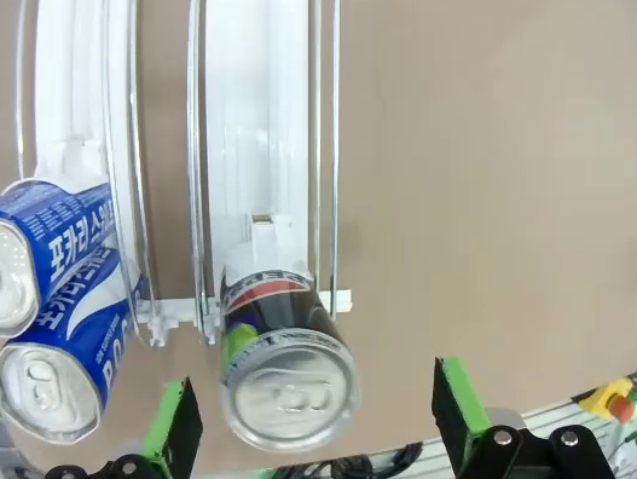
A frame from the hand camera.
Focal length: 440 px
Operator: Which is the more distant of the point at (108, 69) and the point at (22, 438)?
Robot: the point at (22, 438)
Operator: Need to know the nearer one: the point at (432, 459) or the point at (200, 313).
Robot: the point at (200, 313)
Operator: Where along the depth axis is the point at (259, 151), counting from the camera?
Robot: about 27.4 centimeters
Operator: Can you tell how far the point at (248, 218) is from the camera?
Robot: about 28.3 centimeters
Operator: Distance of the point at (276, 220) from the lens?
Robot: about 28.2 centimeters
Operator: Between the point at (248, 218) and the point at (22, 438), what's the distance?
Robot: about 28.4 centimeters
